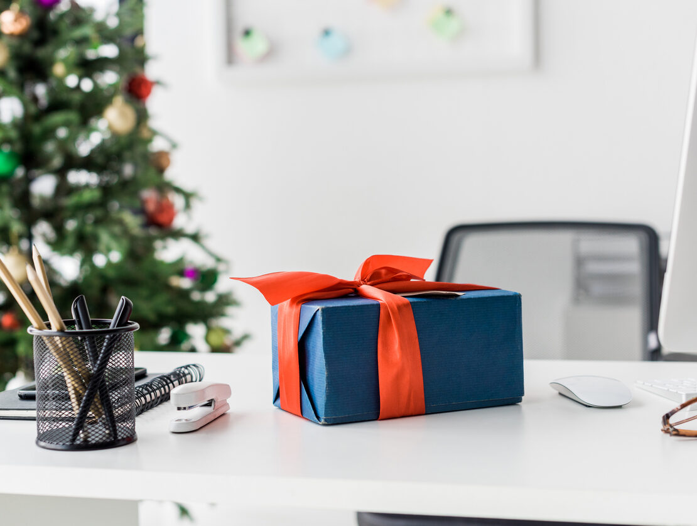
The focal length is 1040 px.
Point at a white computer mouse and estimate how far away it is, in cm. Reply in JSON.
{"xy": [594, 391], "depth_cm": 94.3}
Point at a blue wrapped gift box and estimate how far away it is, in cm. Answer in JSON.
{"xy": [444, 346], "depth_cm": 90.2}
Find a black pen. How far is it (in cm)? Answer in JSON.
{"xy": [102, 364], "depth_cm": 79.5}
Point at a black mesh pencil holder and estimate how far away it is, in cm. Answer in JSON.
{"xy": [84, 386], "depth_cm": 79.9}
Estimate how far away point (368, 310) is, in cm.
87.5
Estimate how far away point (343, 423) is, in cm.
87.6
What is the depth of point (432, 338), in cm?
89.8
